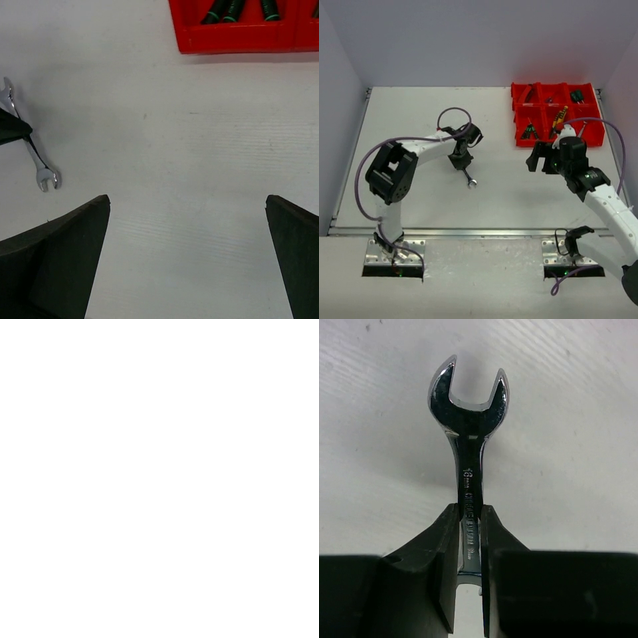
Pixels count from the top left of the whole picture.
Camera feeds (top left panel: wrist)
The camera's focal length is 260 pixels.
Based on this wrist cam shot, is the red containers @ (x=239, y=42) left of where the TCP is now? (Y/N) N
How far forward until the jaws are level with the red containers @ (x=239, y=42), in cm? 18.8
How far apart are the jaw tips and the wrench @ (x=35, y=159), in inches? 12.1
